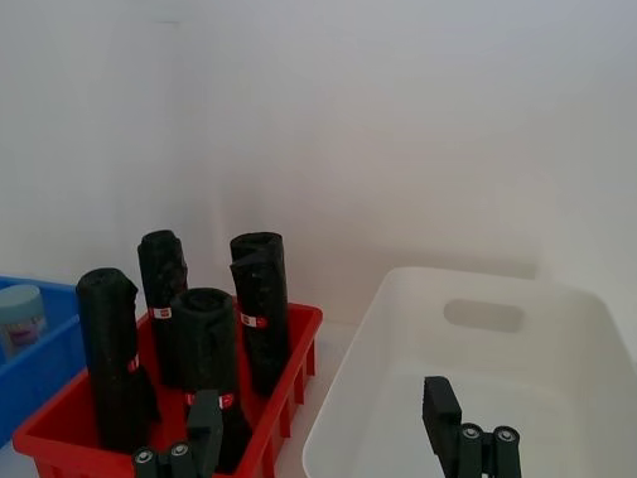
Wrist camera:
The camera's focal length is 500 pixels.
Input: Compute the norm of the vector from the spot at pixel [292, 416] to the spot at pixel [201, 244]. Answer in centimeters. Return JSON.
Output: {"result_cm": 27.2}
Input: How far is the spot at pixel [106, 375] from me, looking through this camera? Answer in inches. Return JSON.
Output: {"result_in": 14.8}
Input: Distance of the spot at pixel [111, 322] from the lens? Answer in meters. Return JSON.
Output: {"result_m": 0.364}
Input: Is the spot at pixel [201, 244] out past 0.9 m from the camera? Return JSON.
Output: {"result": false}
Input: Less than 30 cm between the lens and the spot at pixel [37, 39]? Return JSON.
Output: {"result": false}
